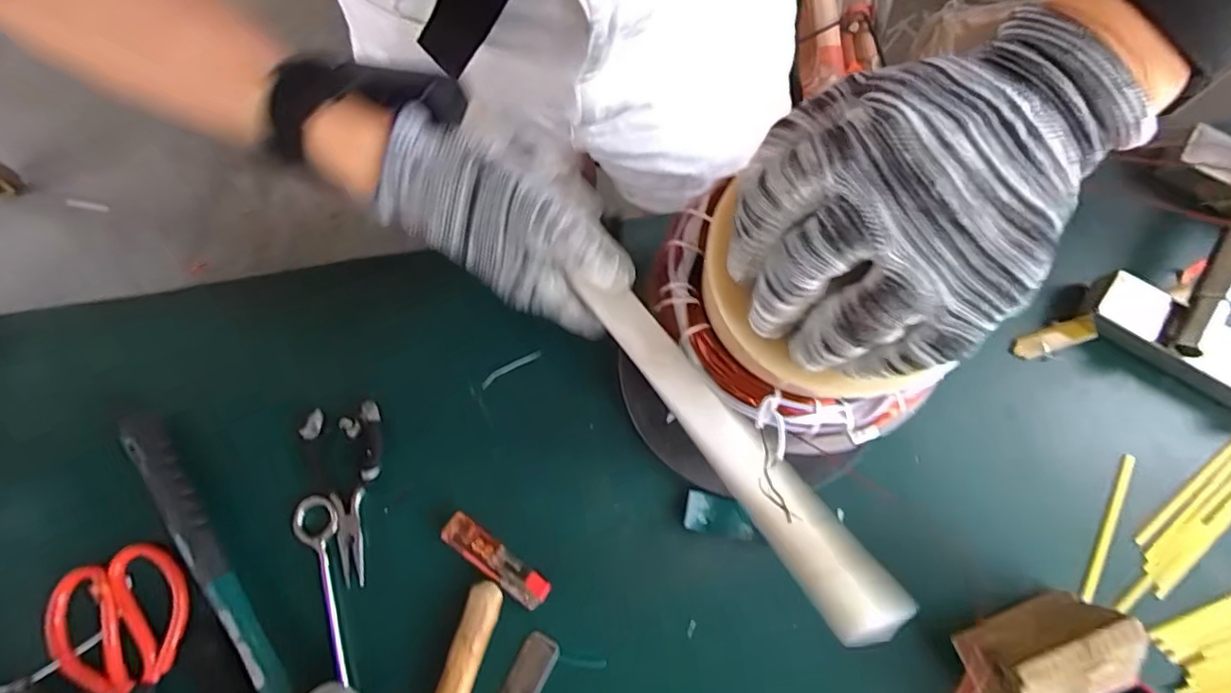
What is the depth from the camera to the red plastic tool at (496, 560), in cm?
41.2
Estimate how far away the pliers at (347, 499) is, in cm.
42.2
